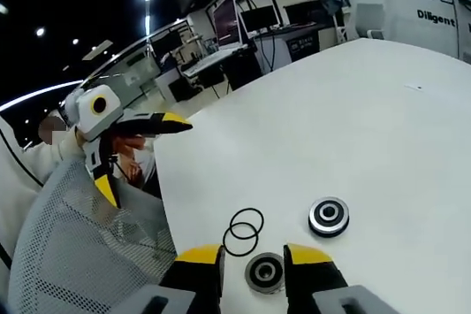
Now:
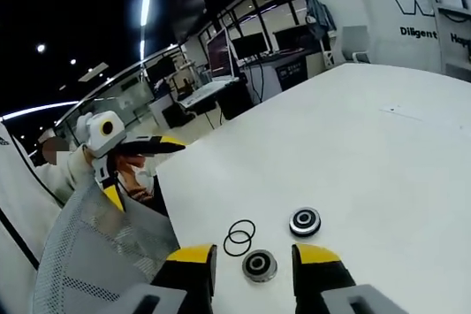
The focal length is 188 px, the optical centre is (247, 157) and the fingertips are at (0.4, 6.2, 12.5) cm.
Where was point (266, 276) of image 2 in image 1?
[276, 288]
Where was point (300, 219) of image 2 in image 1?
[324, 214]
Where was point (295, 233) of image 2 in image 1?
[317, 231]
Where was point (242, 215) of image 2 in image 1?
[248, 203]
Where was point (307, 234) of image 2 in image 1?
[332, 234]
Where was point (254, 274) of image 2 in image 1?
[261, 286]
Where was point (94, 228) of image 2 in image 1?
[77, 214]
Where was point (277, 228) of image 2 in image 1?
[292, 223]
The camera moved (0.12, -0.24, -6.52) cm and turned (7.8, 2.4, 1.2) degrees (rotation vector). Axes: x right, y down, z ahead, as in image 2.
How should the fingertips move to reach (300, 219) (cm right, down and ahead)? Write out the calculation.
Same point in image 1: (324, 214)
Lens distortion: small
Without the rotation = (324, 214) rotated by (-7.8, -2.4, -1.2) degrees = (320, 240)
Disparity in y = 240 - 219 = 21 px
Pixels from centre = 240 - 157 = 83 px
Depth = (focal length · move down - pixels from centre · move ahead) / disparity = (188 · (-0.24) - 83 · (-6.52)) / 21 = (-45.12 - (-541.16)) / 21 = 496.04 / 21 = 23.6 cm
Right of the camera ≈ 7.2 cm
Down from the camera ≈ 8.4 cm
Offset = (right, down, depth) - fingertips = (7.2, 8.4, 23.6) - (0.4, 6.2, 12.5) = (6.8, 2.2, 11.1) cm
Between the fingers? no
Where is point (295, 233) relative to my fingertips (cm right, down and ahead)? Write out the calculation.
Same point in image 1: (317, 231)
Lens distortion: large, but it mostly cancels out here
Without the rotation = (317, 231) rotated by (-7.8, -2.4, -1.2) degrees = (314, 259)
Disparity in y = 259 - 233 = 26 px
Pixels from centre = 259 - 157 = 102 px
Depth = (focal length · move down - pixels from centre · move ahead) / disparity = (188 · (-0.24) - 102 · (-6.52)) / 26 = (-45.12 - (-665.04)) / 26 = 619.92 / 26 = 23.8 cm
Right of the camera ≈ 6.7 cm
Down from the camera ≈ 10.4 cm
Offset = (right, down, depth) - fingertips = (6.7, 10.4, 23.8) - (0.4, 6.2, 12.5) = (6.3, 4.2, 11.3) cm
Between the fingers? no
